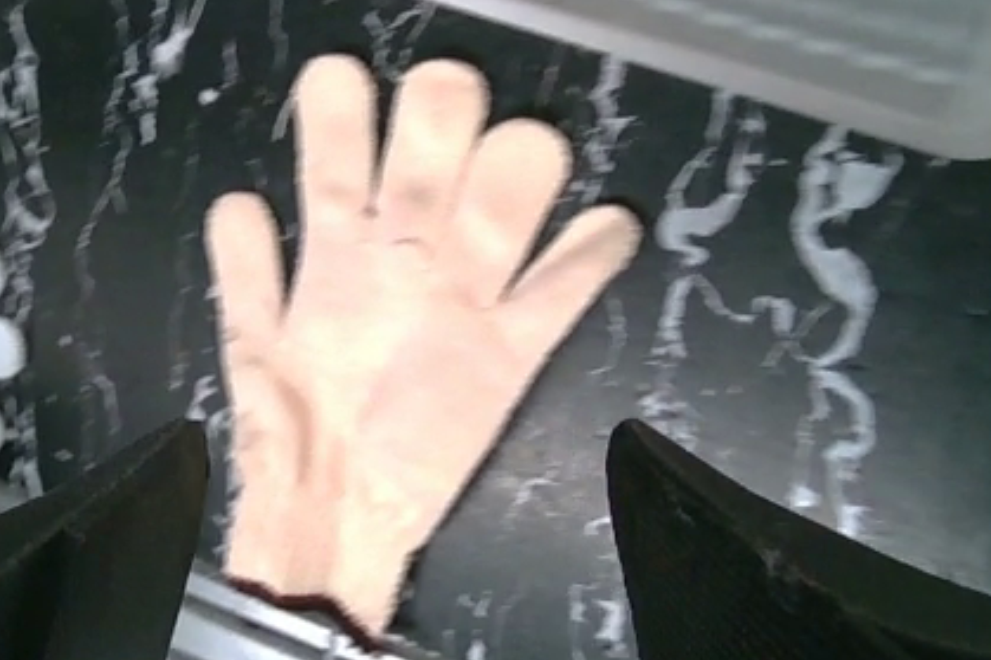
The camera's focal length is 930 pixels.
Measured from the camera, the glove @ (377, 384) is 337 mm away.
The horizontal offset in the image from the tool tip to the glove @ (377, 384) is 14 mm to the left.
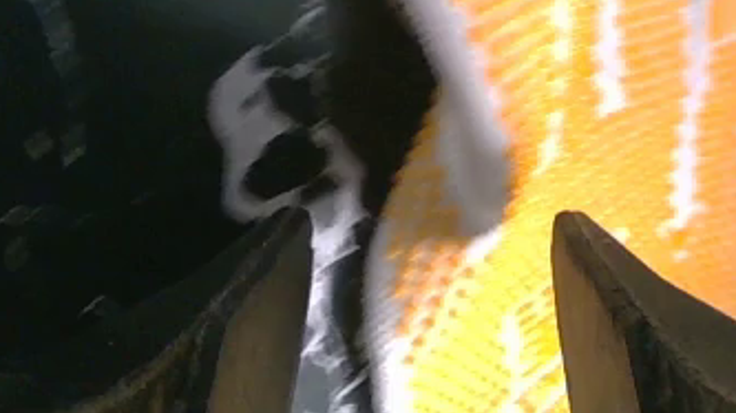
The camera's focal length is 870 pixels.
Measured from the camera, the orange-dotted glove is 187 mm away.
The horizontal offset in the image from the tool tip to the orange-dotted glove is 35 mm to the right.
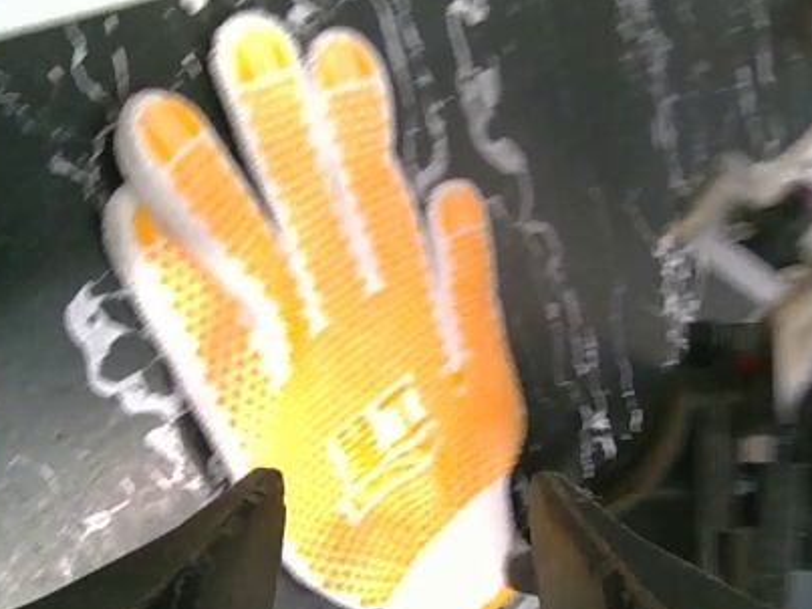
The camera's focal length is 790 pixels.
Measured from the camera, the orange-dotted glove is 246 mm away.
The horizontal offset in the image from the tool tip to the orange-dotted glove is 25 mm to the left.
